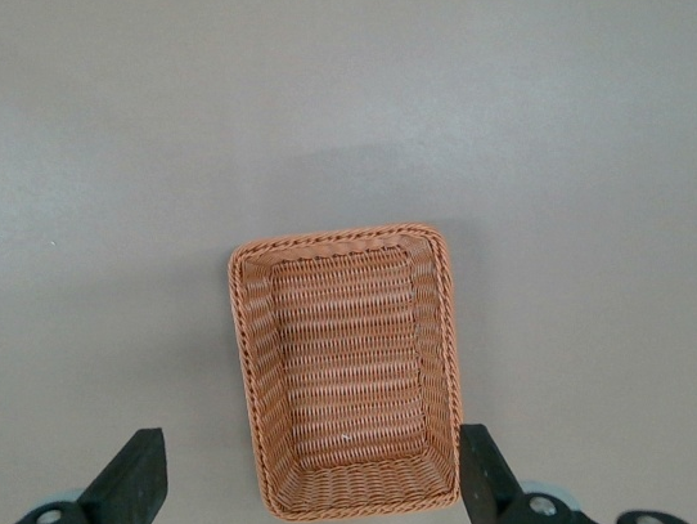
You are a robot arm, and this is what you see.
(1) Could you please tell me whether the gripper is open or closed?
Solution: It is open.
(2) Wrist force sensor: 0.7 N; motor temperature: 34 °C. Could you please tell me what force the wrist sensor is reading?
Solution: 0.7 N
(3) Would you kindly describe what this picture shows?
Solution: An empty brown woven basket sits on a plain grey surface, with two dark gripper fingers visible at the bottom of the view.
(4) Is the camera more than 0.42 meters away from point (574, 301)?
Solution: Yes
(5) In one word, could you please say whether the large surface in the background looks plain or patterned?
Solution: Plain
